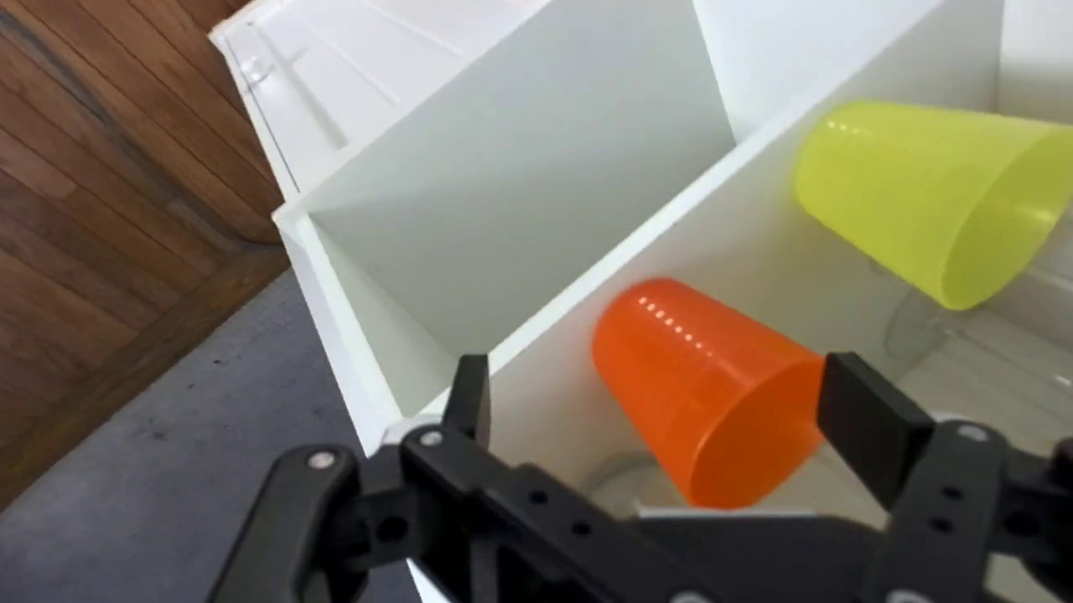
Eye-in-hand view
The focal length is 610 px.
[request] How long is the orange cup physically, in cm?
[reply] 9.8
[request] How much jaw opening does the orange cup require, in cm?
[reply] 6.5
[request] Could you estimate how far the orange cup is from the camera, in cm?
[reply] 21.7
